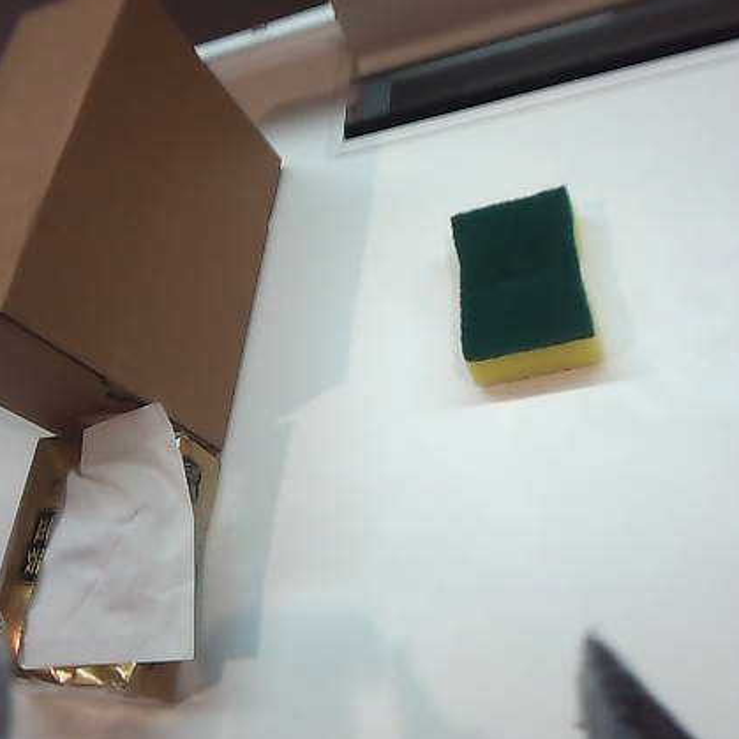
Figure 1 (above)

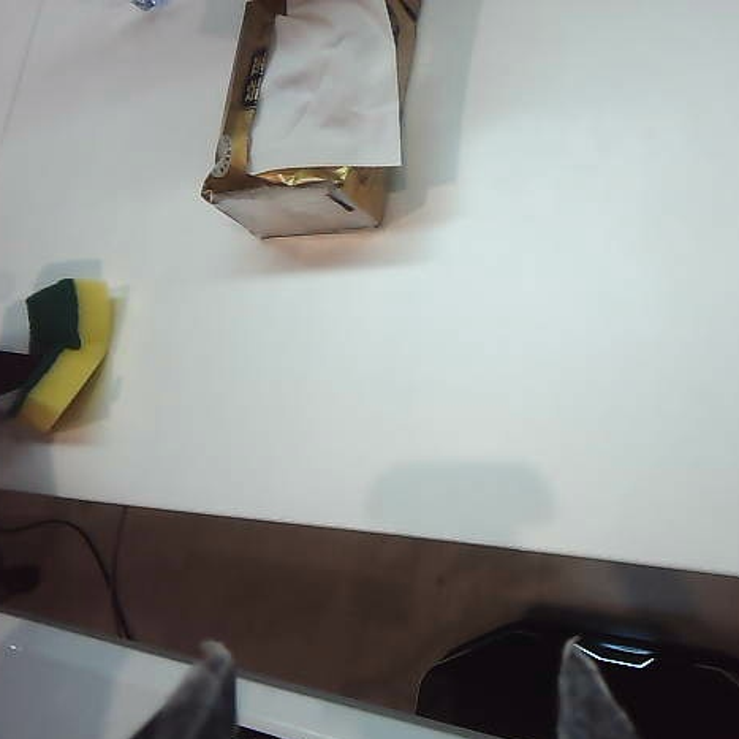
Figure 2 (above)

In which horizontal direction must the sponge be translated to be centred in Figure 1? Left
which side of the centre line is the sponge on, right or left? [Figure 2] Left
